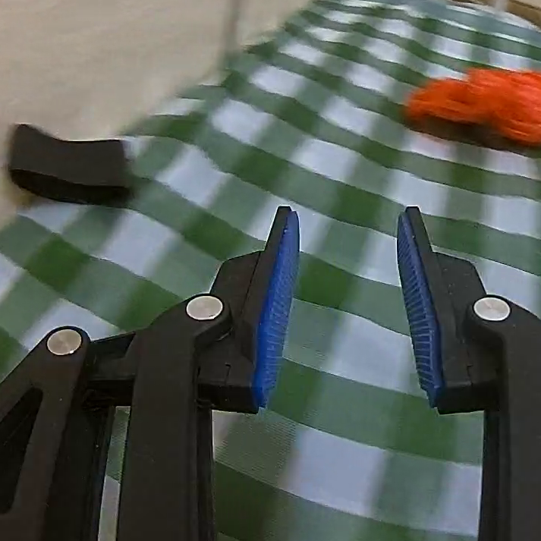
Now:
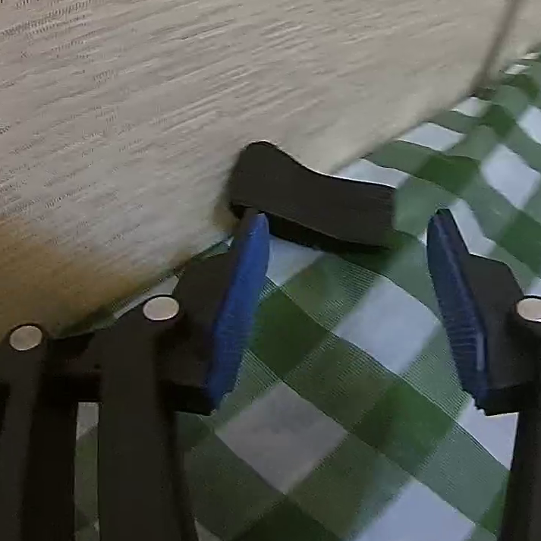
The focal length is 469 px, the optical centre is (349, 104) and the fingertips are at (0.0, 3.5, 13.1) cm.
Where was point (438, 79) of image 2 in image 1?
[176, 60]
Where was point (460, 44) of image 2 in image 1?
[188, 26]
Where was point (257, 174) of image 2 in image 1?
[28, 150]
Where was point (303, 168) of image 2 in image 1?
[54, 138]
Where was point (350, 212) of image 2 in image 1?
[96, 166]
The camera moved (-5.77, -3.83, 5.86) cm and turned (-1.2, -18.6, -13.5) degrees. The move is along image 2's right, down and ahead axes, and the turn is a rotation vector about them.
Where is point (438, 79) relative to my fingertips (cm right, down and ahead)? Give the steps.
Same point in image 1: (176, 60)
Lens distortion: too large to triangulate
Depth ~ 27.4 cm
Right of the camera = (x - centre x) * depth / focal length = (438 - 349) * 27.4 / 469 = 5.2 cm
Down from the camera = (y - centre y) * depth / focal length = (79 - 104) * 27.4 / 469 = -1.5 cm
Offset = (right, down, depth) - fingertips = (5.2, -1.5, 27.4) - (0.0, 3.5, 13.1) = (5.2, -5.0, 14.3) cm
Is that point where the fingertips would close? no
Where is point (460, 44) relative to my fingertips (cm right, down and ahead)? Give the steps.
Same point in image 1: (188, 26)
Lens distortion: too large to triangulate
Depth ~ 27.2 cm
Right of the camera ~ 6.6 cm
Down from the camera ~ -3.6 cm
Offset = (right, down, depth) - fingertips = (6.6, -3.6, 27.2) - (0.0, 3.5, 13.1) = (6.6, -7.1, 14.1) cm
Is that point where the fingertips would close? no
